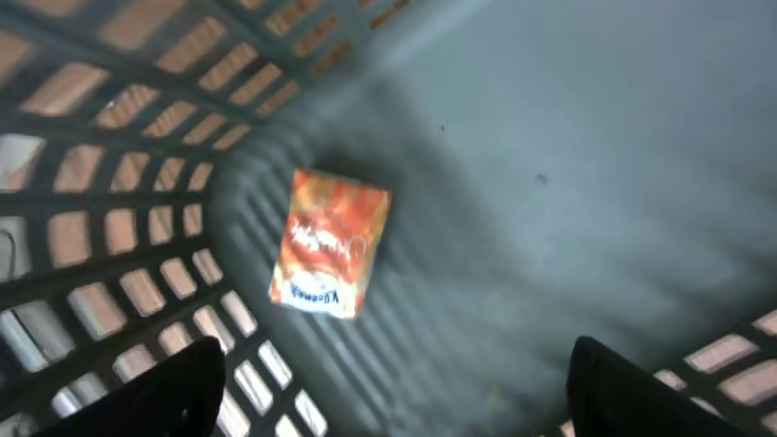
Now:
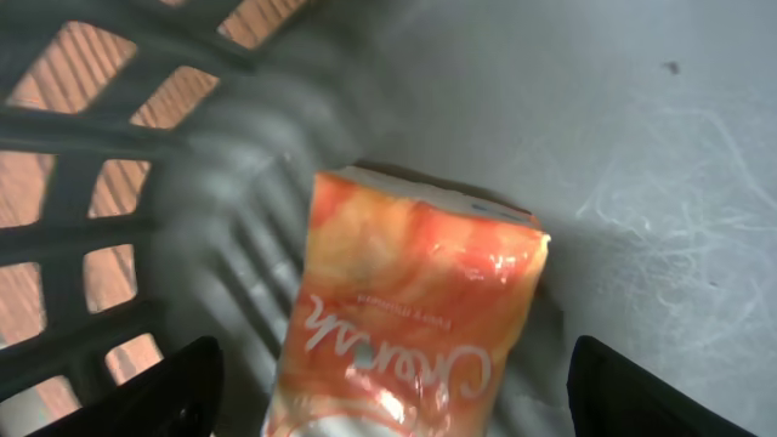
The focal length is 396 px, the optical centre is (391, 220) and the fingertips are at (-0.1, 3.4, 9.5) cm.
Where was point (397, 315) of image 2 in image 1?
[329, 224]
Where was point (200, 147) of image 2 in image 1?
[236, 159]
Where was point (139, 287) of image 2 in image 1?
[203, 226]
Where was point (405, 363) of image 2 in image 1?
[332, 244]
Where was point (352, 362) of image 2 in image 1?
[310, 246]
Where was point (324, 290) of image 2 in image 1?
[299, 215]
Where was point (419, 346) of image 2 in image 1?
[338, 237]
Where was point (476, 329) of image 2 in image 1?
[360, 228]
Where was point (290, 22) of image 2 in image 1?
[282, 101]
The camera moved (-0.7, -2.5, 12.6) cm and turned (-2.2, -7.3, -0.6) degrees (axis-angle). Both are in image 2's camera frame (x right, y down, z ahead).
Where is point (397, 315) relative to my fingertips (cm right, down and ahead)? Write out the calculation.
Same point in image 1: (329, 224)
Lens distortion: small
Without the rotation = (329, 224) rotated by (2.2, 7.3, 0.6) degrees = (380, 208)
Disparity in y = 208 - 315 = -107 px
Pixels from centre = 208 - 220 = -12 px
Depth = (focal length · move down - pixels from centre · move ahead) / disparity = (396 · (-2.5) - (-12) · 12.6) / (-107) = (-990 - (-151.2)) / (-107) = -838.8 / (-107) = 7.8 cm
Right of the camera = (x - centre x) · depth / focal length = (397 - 391) · 7.8 / 396 = 0.1 cm
Down from the camera = (y - centre y) · depth / focal length = (315 - 220) · 7.8 / 396 = 1.9 cm
Offset = (right, down, depth) - fingertips = (0.1, 1.9, 7.8) - (-0.1, 3.4, 9.5) = (0.2, -1.5, -1.7) cm
Is that point where the fingertips would close? no
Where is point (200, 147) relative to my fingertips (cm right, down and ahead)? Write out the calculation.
Same point in image 1: (236, 159)
Lens distortion: small
Without the rotation = (236, 159) rotated by (2.2, 7.3, 0.6) degrees = (292, 145)
Disparity in x = 292 - 200 = 92 px
Pixels from centre = 292 - 391 = -99 px
Depth = (focal length · move right - pixels from centre · move ahead) / disparity = (396 · (-0.7) - (-99) · 12.6) / 92 = (-277.2 - (-1247.4)) / 92 = 970.2 / 92 = 10.5 cm
Right of the camera = (x - centre x) · depth / focal length = (200 - 391) · 10.5 / 396 = -5.1 cm
Down from the camera = (y - centre y) · depth / focal length = (147 - 220) · 10.5 / 396 = -1.9 cm
Offset = (right, down, depth) - fingertips = (-5.1, -1.9, 10.5) - (-0.1, 3.4, 9.5) = (-5.0, -5.3, 1.0) cm
Is that point where the fingertips would close? no
